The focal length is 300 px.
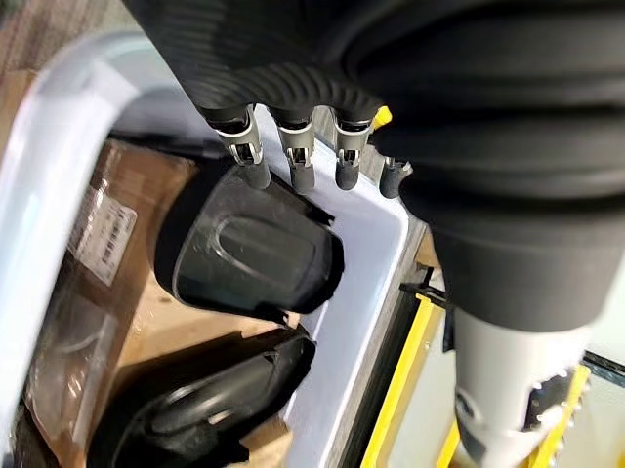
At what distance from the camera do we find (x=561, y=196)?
4.7 centimetres

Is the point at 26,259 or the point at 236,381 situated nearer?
the point at 26,259

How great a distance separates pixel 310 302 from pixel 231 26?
1.343 ft

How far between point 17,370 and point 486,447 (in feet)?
0.663

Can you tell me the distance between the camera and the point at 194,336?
33.0cm

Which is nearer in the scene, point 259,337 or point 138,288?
point 138,288

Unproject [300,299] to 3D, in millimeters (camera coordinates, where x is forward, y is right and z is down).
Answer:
(443, -27, 70)

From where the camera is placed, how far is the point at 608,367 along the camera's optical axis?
1.095 m

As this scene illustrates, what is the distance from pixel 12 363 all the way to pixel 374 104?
201 millimetres

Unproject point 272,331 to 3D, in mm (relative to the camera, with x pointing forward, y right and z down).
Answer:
(427, -65, 113)

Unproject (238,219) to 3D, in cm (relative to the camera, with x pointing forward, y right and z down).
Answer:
(31.4, -8.3, -3.3)

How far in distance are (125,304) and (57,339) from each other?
10.1 cm

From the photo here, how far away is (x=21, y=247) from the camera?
13.9 cm

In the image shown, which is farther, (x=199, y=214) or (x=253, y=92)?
(x=199, y=214)

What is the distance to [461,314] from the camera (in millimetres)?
66

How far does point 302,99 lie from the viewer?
0.094m

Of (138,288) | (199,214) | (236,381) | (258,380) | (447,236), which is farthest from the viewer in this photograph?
(258,380)

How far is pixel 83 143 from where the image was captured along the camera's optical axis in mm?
144

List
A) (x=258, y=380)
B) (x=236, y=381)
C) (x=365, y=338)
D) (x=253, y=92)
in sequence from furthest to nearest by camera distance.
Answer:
(x=365, y=338) > (x=258, y=380) > (x=236, y=381) > (x=253, y=92)

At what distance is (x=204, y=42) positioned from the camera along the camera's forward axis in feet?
0.240

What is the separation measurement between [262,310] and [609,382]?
54.56 inches

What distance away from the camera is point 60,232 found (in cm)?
14.6

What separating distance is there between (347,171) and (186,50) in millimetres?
103
